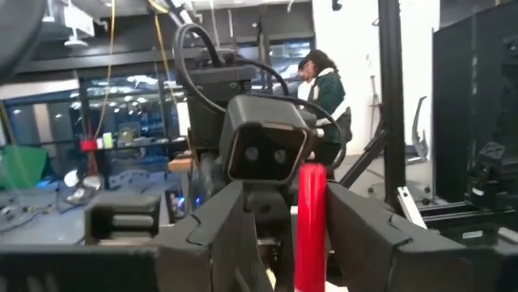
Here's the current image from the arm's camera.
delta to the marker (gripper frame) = Right: 0.8 cm, down: 0.1 cm and back: 1.7 cm
